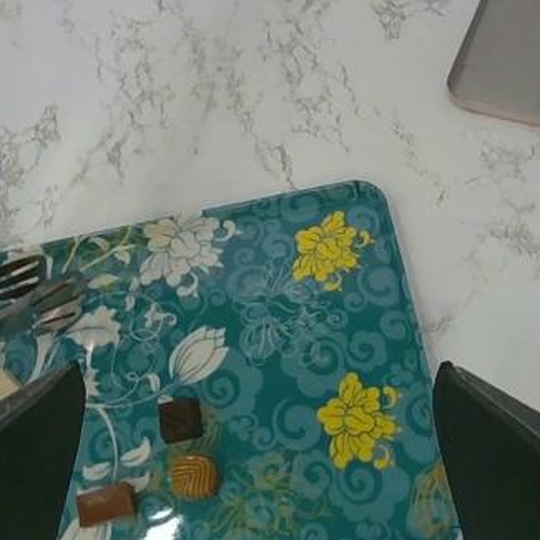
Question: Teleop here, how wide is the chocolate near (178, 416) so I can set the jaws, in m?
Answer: Just about 0.03 metres.

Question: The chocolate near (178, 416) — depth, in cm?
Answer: 43 centimetres from the camera.

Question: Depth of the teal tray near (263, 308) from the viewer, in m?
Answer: Estimated at 0.47 metres.

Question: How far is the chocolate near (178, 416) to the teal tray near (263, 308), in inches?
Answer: That's roughly 4 inches.

